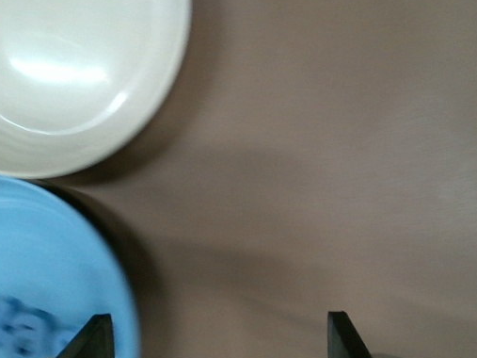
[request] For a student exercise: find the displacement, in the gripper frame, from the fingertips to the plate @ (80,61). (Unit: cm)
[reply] 9.3 centimeters left; 12.9 centimeters up; 8.2 centimeters forward
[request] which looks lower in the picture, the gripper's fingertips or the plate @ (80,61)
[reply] the gripper's fingertips
